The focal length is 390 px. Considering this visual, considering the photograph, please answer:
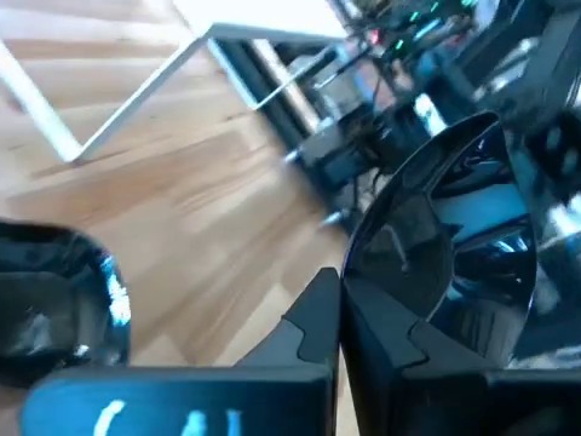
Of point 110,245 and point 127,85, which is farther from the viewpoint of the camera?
point 127,85

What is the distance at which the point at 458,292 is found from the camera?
12.7 cm

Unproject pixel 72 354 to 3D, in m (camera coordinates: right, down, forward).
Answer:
(-0.116, 0.072, 0.211)

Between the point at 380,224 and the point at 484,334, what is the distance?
2.13 inches

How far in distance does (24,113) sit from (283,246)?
0.27 meters

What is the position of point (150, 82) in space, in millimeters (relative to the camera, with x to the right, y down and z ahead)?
(-86, -83, 244)

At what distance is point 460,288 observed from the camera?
127 mm

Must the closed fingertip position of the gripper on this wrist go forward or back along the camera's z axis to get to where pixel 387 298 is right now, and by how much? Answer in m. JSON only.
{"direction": "back", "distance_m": 0.025}

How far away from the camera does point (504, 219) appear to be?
5.09 inches

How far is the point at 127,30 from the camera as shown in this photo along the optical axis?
41.6 centimetres

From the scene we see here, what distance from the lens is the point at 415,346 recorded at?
63mm

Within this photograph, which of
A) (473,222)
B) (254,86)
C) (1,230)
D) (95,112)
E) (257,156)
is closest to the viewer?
(473,222)

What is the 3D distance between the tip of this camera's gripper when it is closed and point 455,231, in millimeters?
46

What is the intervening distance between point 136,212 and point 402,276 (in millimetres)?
250

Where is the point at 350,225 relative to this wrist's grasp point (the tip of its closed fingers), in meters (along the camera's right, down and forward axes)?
(0.075, -0.008, 0.477)

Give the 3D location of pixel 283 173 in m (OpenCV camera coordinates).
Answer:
(-0.008, -0.059, 0.531)

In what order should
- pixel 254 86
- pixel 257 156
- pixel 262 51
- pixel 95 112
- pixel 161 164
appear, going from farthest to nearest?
1. pixel 262 51
2. pixel 254 86
3. pixel 257 156
4. pixel 161 164
5. pixel 95 112

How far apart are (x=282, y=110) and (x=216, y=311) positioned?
34.9 centimetres

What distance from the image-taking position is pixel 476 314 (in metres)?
0.13

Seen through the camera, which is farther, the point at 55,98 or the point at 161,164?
the point at 161,164

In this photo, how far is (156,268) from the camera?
0.993ft

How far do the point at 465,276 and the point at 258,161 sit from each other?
39.1 centimetres

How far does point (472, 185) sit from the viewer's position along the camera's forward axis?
12.6 cm

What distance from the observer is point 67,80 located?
12.76 inches

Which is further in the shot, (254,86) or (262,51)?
(262,51)

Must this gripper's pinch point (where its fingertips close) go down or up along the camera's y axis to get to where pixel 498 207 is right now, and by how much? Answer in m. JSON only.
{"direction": "up", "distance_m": 0.023}

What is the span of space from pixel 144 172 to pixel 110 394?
12.93 inches
